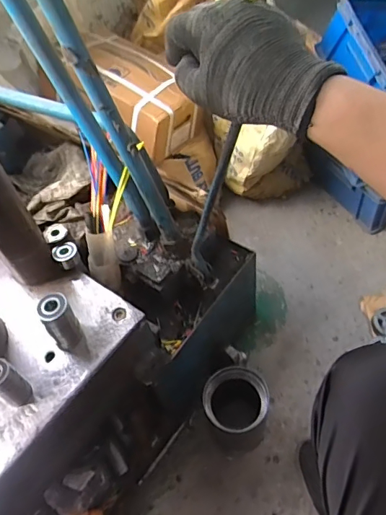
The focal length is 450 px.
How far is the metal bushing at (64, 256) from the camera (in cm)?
66.8
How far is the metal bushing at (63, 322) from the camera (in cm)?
58.1
